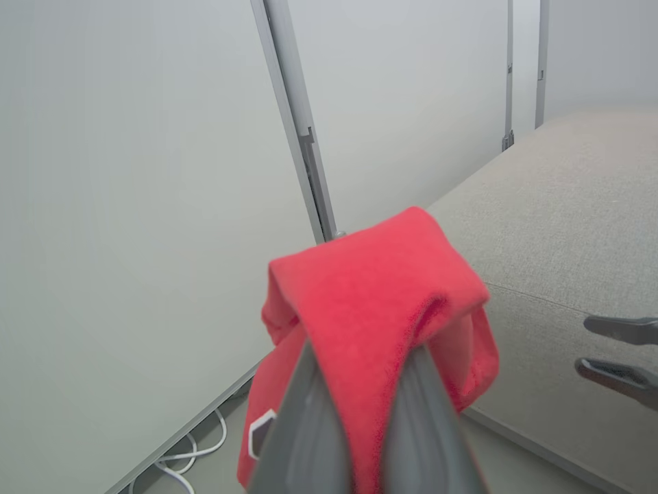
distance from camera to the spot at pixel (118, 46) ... 0.478 m
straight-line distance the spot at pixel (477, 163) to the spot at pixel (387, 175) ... 0.597 m
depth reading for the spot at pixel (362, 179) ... 0.866 m
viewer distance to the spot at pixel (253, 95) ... 0.624 m
